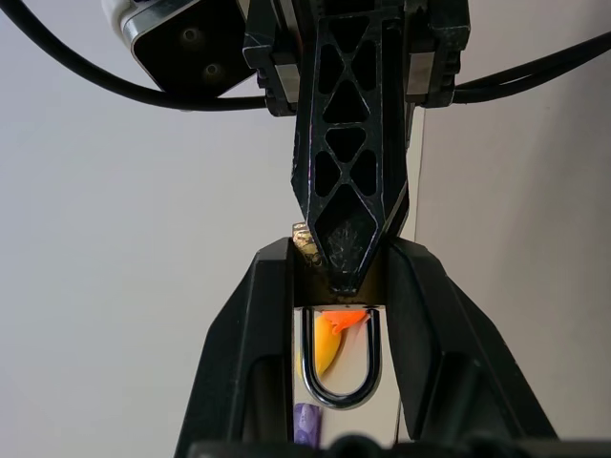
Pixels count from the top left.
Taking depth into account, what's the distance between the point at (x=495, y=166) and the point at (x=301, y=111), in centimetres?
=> roughly 23.8 centimetres
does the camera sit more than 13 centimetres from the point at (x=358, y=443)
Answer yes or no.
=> no
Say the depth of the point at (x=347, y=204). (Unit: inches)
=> roughly 3.4 inches
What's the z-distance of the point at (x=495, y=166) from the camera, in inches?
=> roughly 11.1 inches
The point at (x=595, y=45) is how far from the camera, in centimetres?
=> roughly 14.3 centimetres
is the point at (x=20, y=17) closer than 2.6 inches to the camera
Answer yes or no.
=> no
